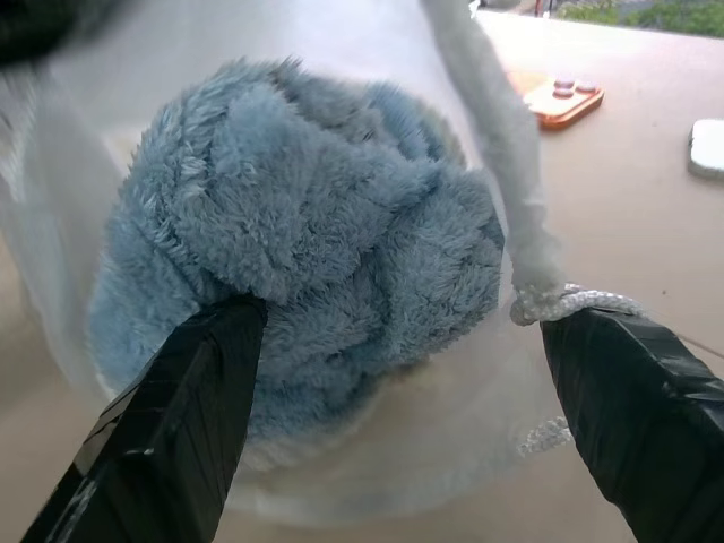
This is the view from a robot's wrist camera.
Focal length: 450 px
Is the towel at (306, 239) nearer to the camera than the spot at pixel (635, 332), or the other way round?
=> the spot at pixel (635, 332)
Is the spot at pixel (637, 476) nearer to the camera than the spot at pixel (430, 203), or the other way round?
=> the spot at pixel (637, 476)
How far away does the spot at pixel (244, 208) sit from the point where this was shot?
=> 8.6 centimeters
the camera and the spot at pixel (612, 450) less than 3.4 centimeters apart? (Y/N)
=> N
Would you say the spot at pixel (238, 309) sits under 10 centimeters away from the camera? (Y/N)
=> Y
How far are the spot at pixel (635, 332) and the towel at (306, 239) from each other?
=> 6.1 centimeters
